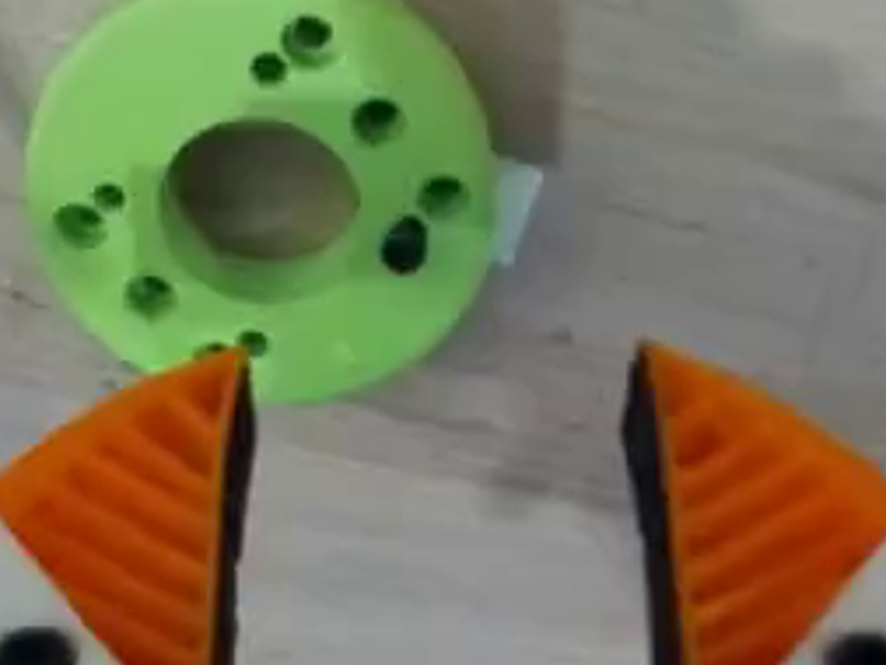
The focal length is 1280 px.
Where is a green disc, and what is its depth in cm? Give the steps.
Position in the image: (257, 47)
Opposite edges: (26, 178), (495, 178)
Span in pixels = 495 - 26 = 469 px
Real span ≈ 8.7 cm
Depth = focal length · real span / span in pixels = 1280 · 8.7 / 469 = 23.7 cm
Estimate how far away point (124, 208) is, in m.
0.240
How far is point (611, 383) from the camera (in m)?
0.283
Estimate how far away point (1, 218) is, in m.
0.263
